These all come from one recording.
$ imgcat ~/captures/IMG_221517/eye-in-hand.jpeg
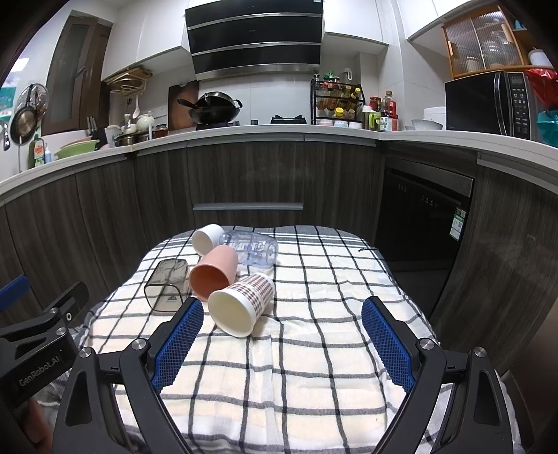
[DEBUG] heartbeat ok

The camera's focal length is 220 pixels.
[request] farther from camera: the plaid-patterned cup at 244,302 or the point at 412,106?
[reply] The point at 412,106
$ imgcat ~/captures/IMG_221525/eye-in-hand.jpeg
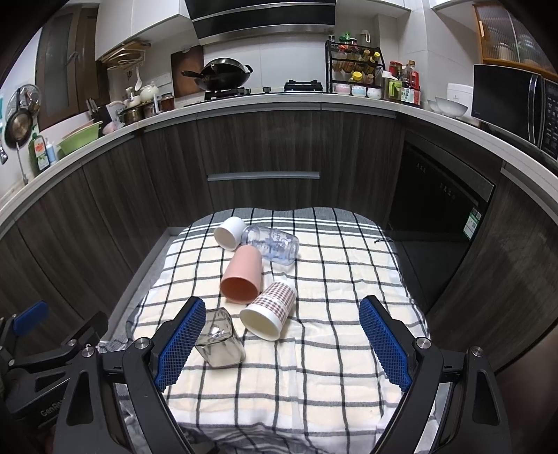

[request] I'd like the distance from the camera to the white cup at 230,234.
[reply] About 49.4 centimeters
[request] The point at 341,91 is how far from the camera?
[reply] About 98.4 centimeters
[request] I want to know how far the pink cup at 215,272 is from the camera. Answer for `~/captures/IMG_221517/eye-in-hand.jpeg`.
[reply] About 36.0 centimeters
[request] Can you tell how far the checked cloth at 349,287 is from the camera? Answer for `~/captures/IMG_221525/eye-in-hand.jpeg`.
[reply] About 42.5 centimeters
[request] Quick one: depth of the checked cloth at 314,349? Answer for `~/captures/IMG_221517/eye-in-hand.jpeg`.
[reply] About 26.2 centimeters
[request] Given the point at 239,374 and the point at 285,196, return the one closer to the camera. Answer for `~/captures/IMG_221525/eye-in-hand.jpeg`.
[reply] The point at 239,374
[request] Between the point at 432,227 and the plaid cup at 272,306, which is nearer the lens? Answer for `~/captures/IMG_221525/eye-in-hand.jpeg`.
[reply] The plaid cup at 272,306
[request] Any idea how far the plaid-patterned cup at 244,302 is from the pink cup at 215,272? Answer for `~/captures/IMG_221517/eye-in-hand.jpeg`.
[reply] About 12.4 centimeters
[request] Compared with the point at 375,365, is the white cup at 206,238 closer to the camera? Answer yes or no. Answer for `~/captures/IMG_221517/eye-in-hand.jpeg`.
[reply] No
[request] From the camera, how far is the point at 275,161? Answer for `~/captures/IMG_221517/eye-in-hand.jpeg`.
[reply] About 100.3 centimeters
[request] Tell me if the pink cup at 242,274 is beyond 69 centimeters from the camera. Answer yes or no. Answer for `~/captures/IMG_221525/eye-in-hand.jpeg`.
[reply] No
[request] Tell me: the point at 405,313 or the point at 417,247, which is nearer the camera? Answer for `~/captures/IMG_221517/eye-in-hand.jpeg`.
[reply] The point at 405,313
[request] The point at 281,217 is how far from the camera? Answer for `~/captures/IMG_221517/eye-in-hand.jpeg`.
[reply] About 112.5 centimeters
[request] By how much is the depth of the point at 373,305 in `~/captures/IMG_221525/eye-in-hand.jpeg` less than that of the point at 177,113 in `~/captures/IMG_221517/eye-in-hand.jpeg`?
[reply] 124.8 centimeters
